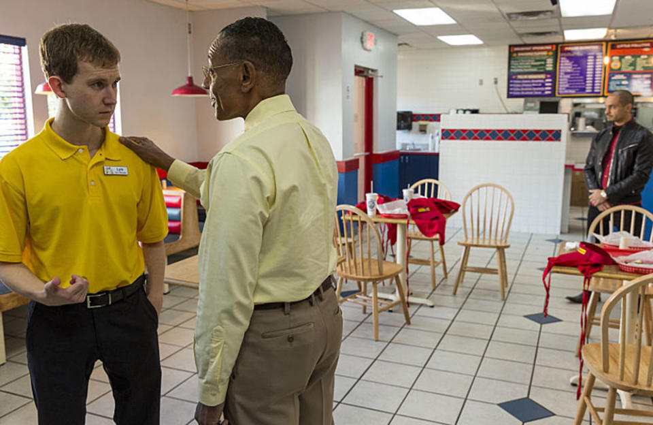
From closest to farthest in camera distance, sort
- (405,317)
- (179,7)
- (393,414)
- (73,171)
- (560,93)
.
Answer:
(73,171)
(393,414)
(405,317)
(179,7)
(560,93)

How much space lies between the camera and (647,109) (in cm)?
885

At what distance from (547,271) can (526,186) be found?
4.57 metres

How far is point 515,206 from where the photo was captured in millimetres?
7223

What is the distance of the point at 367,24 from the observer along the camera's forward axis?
289 inches

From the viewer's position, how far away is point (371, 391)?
3066 mm

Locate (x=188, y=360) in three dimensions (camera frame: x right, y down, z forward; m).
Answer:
(-0.85, 0.91, 3.49)

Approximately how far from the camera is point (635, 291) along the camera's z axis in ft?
8.96

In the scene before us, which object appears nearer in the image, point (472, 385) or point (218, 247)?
point (218, 247)

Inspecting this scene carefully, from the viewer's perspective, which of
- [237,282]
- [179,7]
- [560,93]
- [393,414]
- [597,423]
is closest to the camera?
[237,282]

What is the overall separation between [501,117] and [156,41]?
4.26 m

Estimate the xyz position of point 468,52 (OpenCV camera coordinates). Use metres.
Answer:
(2.52, -2.84, 10.05)

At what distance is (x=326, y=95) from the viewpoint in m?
6.72

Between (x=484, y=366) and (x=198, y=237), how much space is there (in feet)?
9.58

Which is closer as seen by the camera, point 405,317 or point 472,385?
point 472,385

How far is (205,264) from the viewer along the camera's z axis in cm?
127

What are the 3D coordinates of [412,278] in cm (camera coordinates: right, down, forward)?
(79, 61, 523)

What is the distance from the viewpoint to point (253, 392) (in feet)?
4.34

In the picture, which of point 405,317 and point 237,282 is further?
point 405,317

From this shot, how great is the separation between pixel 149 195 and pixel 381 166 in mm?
6568

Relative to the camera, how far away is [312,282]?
1360 millimetres

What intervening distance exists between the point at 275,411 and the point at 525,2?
5.98 meters

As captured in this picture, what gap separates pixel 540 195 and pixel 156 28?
16.2 feet
